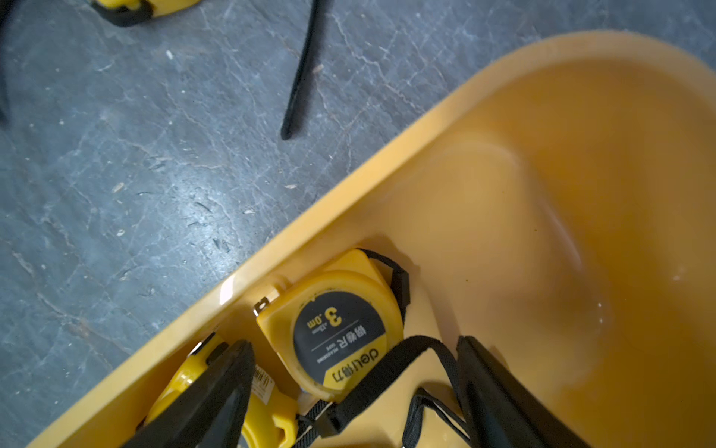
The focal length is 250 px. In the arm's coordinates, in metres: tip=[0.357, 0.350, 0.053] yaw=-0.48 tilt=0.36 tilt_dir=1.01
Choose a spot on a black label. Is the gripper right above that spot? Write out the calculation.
Black label: at (337, 329)
Going straight down, the gripper lands at: (353, 347)
Offset right in the image: about -0.007 m
Offset up in the image: about 0.007 m
Image right, in the arm's axes = (cos(yaw), sin(yaw)) = (cos(-0.48), sin(-0.48)) = (0.887, -0.462)
Image up, in the arm's axes = (-sin(yaw), cos(yaw)) = (0.462, 0.887)
Move = offset right * image right + offset up * image up = -0.007 * (0.887, -0.462) + 0.007 * (0.462, 0.887) = (-0.003, 0.009) m
Goal = tip + move = (0.357, 0.350) + (-0.003, 0.009) = (0.354, 0.359) m
Length of the move = sqrt((-0.003)^2 + 0.009^2) = 0.009 m
Lined up (within 0.02 m)? 0.009 < 0.02, so yes
